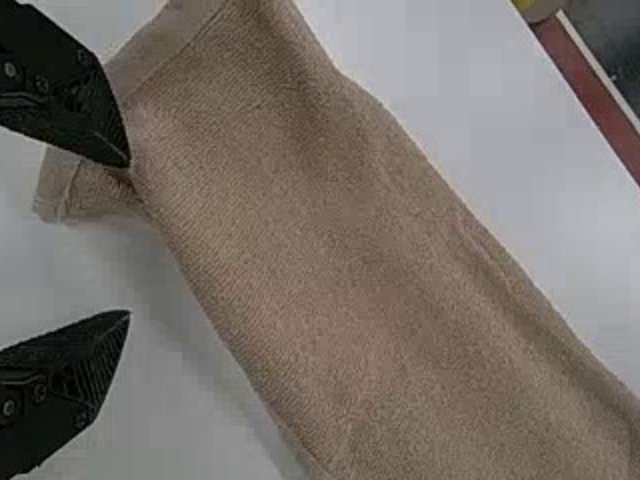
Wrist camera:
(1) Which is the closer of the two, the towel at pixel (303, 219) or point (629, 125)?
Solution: The towel at pixel (303, 219).
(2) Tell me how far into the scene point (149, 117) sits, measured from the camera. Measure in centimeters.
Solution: Approx. 21.7 cm.
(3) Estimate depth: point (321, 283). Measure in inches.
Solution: Approx. 9.6 in.
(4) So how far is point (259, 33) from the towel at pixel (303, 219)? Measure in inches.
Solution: Approx. 4.2 in.
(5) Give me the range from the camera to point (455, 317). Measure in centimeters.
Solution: Approx. 27.2 cm.
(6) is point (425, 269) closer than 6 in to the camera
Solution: Nope.
